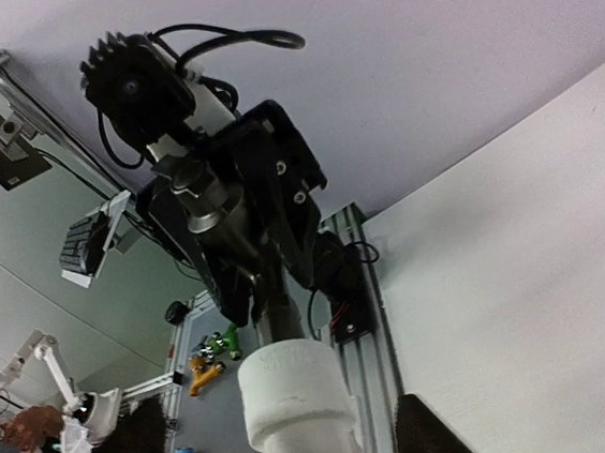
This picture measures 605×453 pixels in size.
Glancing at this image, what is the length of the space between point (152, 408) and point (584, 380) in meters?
0.440

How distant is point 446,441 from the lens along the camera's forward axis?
6.8 cm

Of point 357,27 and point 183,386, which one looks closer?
point 357,27

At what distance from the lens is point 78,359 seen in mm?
1702

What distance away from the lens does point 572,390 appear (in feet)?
1.025

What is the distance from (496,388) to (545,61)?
573 millimetres

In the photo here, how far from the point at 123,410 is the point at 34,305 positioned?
98.1cm

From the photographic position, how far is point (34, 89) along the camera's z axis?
1.743 ft

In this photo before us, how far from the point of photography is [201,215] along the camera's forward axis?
0.144 meters

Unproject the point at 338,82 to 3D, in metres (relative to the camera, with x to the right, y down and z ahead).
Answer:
(0.061, -0.238, 0.582)

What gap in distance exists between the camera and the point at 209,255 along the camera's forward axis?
150 millimetres

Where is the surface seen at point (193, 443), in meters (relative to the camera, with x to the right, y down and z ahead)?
(-0.212, 0.436, 0.628)

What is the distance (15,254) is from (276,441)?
165.9 cm

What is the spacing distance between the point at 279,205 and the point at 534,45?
0.659 meters

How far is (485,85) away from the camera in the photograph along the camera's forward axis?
0.581 m

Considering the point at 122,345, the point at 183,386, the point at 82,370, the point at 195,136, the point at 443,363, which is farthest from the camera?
the point at 82,370

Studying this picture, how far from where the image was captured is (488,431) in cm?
35.1

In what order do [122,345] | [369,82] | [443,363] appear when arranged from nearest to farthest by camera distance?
[443,363] < [369,82] < [122,345]

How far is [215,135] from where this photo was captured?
193 mm

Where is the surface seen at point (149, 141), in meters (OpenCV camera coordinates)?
(-0.071, -0.040, 0.160)

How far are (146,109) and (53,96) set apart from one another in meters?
0.587

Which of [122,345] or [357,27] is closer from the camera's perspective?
[357,27]

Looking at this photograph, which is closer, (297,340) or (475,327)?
(297,340)
